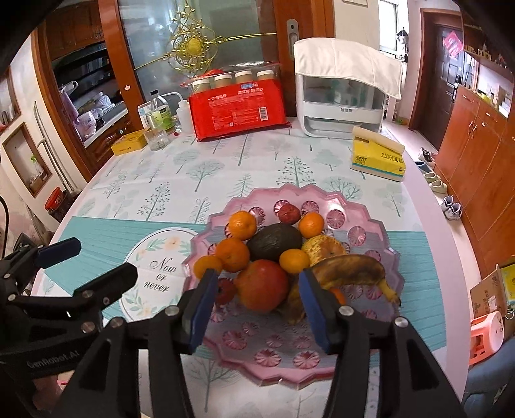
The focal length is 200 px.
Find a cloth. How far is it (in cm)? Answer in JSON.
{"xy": [343, 61], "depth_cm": 32.1}
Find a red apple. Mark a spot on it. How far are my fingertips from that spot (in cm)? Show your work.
Where the fingertips would meet: pixel (259, 275), depth ≈ 12.9 cm
Red apple: pixel (263, 284), depth ≈ 21.6 cm
Ahead = object depth - fingertip depth = 21.6 - 12.9 = 8.7 cm
Right of the fingertips ≈ 0.5 cm
Down from the fingertips ≈ 3.5 cm
Straight-line distance = sqrt(ahead^2 + right^2 + down^2) = sqrt(8.7^2 + 0.5^2 + 3.5^2) = 9.4 cm
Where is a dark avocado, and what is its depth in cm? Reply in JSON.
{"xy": [275, 241], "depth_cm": 25.6}
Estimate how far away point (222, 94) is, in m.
0.484
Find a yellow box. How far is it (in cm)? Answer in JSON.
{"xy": [128, 144], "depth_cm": 62.8}
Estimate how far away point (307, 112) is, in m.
0.455
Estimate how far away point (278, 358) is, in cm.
17.6
